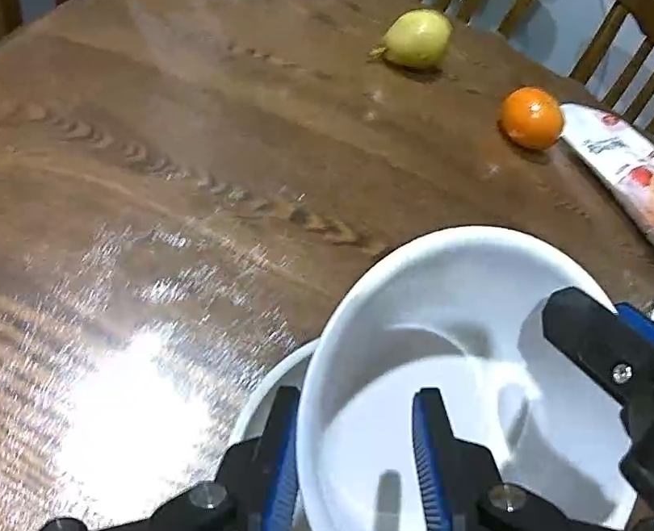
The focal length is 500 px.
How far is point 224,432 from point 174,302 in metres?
0.072

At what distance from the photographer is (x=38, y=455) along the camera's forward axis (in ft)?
0.602

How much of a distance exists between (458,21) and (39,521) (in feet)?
2.093

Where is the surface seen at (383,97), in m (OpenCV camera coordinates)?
(0.047, -0.144, 0.403)

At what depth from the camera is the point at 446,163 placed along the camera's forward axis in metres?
0.377

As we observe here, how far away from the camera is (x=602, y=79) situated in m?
1.228

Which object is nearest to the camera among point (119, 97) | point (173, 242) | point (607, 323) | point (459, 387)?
point (607, 323)

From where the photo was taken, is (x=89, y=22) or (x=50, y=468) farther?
(x=89, y=22)

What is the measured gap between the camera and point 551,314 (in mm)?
134

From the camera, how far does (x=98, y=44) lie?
343 mm

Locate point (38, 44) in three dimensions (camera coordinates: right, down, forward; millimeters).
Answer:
(-240, -181, 327)

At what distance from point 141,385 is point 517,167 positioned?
34.8 cm

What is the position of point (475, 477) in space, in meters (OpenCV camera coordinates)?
(0.028, 0.040, 0.084)

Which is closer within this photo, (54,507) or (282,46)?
(54,507)

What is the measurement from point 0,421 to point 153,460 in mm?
77

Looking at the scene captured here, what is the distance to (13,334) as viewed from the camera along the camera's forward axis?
0.687 feet

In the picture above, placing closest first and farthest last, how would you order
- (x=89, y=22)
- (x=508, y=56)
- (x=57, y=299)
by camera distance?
(x=57, y=299) < (x=89, y=22) < (x=508, y=56)

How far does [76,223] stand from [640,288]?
43.5 cm

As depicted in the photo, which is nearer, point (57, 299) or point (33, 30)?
point (57, 299)

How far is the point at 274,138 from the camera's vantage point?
335 millimetres

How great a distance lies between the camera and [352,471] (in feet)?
0.478

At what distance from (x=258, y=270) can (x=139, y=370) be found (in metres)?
0.087

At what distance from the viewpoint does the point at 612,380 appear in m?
0.107
